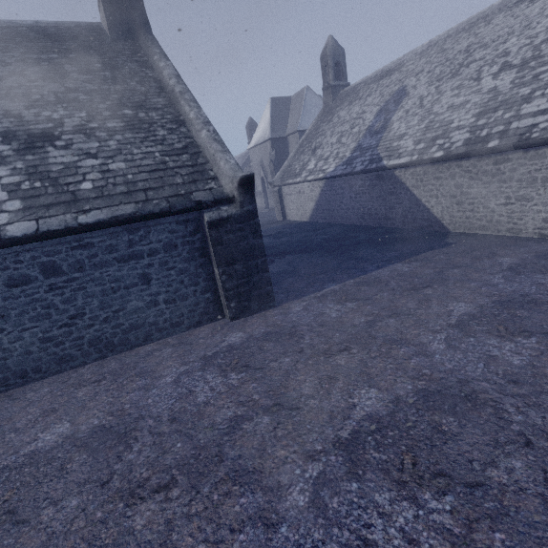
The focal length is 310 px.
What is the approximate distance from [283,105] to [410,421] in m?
38.2

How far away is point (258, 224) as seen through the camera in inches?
287

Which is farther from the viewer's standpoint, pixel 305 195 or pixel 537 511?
pixel 305 195

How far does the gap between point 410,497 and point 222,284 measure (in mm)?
5410

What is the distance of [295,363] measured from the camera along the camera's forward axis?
525 centimetres

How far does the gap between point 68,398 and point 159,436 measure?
2.52 m

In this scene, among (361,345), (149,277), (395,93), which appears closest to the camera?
(361,345)

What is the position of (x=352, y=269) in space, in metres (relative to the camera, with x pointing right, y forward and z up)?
(2.52, 9.66, 0.13)

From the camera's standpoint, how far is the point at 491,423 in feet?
11.0

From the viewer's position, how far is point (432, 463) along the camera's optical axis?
3047 mm

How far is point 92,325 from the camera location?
6601mm

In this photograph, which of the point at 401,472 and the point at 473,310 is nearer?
the point at 401,472

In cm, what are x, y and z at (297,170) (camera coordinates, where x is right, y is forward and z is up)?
(181, 2324, 781)

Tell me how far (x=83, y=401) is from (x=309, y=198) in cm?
1863

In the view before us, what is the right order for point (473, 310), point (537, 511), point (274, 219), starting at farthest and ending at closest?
point (274, 219) → point (473, 310) → point (537, 511)

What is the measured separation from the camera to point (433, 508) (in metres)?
2.65

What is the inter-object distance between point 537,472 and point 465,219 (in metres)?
10.6

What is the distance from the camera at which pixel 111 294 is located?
21.8 feet

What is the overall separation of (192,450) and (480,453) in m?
3.28

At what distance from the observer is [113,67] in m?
9.35

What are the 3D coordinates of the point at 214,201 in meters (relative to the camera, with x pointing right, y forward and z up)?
(-1.33, 6.94, 1.61)

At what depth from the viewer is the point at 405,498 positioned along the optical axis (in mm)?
2773

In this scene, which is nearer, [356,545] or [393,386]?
[356,545]
